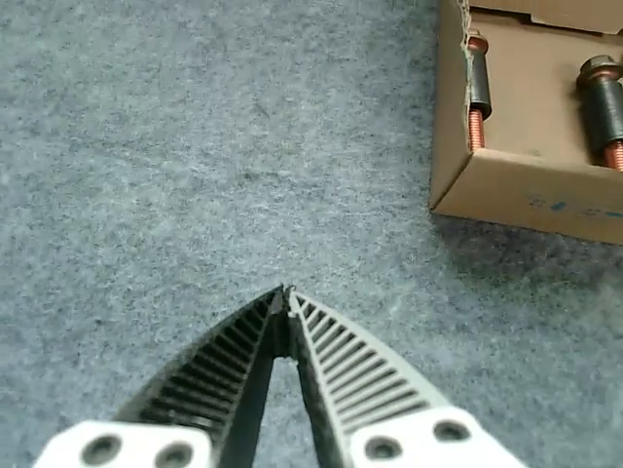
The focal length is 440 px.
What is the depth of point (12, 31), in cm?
23.7
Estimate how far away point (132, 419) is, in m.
0.08
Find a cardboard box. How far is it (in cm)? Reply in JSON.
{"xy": [537, 177], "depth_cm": 16.5}
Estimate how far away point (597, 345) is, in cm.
18.5
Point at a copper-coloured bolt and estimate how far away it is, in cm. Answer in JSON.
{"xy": [600, 88], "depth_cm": 21.9}
